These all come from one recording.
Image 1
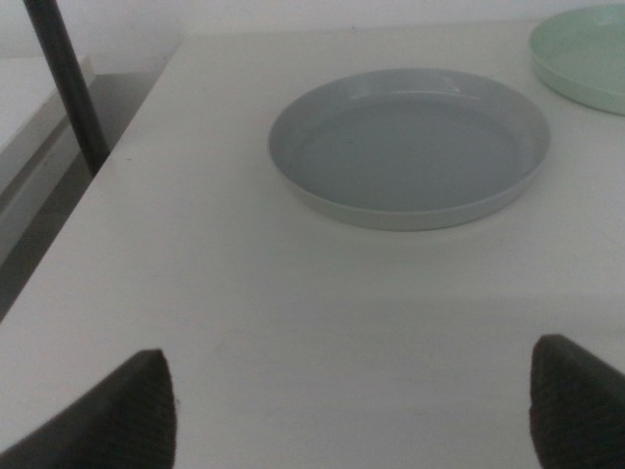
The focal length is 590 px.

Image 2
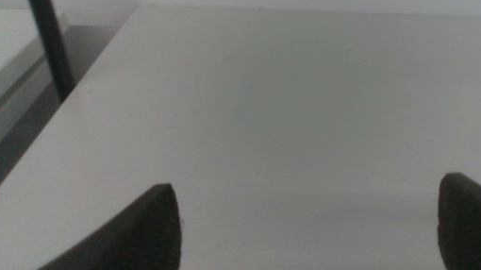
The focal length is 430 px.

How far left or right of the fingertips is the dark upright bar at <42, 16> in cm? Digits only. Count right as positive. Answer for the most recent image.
-23.8
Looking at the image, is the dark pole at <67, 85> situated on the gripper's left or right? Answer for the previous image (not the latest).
left
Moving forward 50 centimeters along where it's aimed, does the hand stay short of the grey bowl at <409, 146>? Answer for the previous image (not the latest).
no
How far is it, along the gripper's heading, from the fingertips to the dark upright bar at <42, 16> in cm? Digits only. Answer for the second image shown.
29.6
